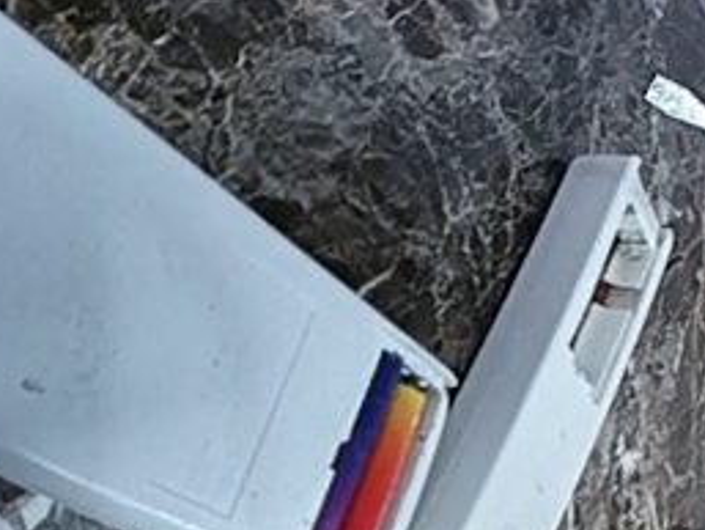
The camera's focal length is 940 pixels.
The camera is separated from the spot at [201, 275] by 138 mm.
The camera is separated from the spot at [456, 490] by 192 mm.
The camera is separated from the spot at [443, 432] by 206 mm.
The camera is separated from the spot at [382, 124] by 195 mm.
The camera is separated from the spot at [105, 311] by 126 mm.
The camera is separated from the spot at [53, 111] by 119 mm.
